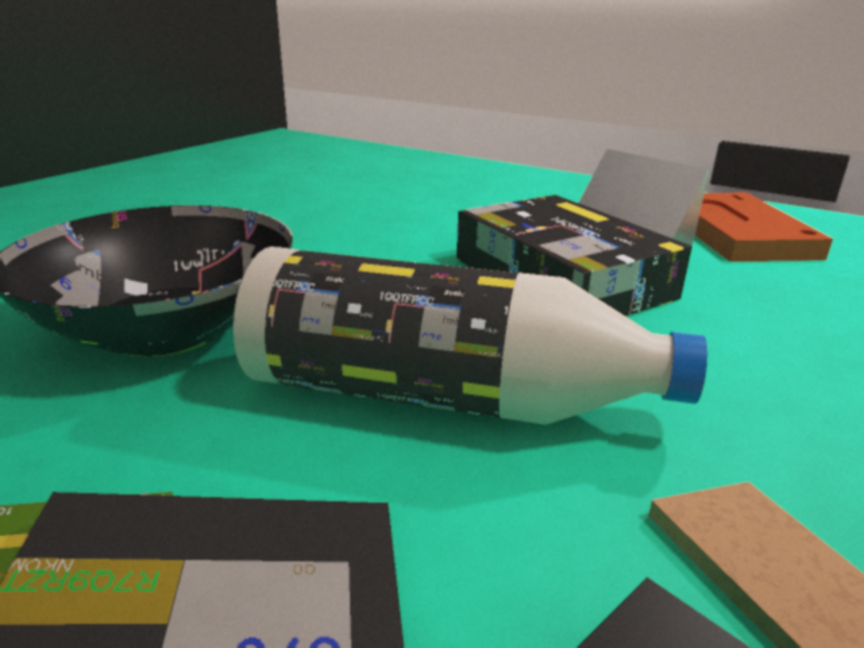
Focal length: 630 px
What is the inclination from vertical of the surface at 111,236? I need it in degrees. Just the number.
31
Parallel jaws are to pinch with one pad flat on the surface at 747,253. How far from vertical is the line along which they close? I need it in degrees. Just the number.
90
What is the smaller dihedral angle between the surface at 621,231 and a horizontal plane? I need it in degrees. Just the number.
0
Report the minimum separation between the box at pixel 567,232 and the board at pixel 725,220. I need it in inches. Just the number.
3.4
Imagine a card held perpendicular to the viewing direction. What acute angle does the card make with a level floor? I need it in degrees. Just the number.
63
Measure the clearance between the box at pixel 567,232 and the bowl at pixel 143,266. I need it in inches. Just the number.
5.1
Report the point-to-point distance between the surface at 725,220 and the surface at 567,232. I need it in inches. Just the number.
6.9
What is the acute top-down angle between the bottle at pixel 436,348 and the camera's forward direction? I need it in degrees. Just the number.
77
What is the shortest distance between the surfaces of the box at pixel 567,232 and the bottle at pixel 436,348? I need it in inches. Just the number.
2.1
